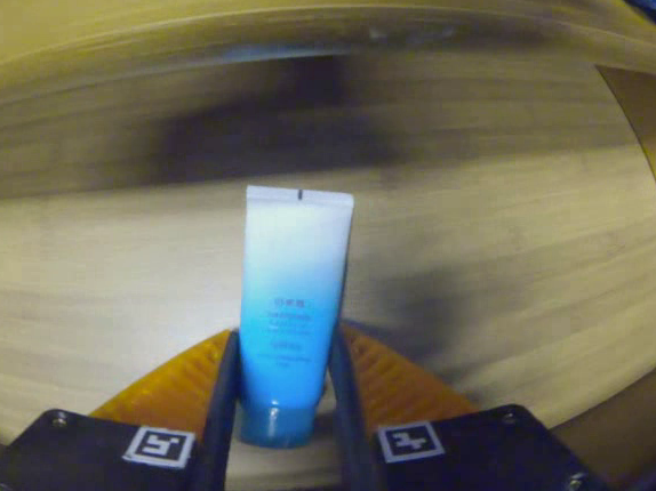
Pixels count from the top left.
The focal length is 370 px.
Q1. what depth is the open wooden drawer at
A: 152 mm
B: 91 mm
A1. A

Q2. Does a 20 mm opening suffice to grasp the soft white-to-blue plastic tube across its width?
A: Yes
B: No
A2. B

Q3. Measure the straight-line distance from the open wooden drawer seen at (519, 273) to the soft white-to-blue plastic tube seen at (290, 306).
A: 161 mm
B: 80 mm
C: 56 mm
D: 114 mm
A3. D

Q4. What distance is the soft white-to-blue plastic tube from the camera at?
A: 251 mm
B: 123 mm
C: 514 mm
A4. B

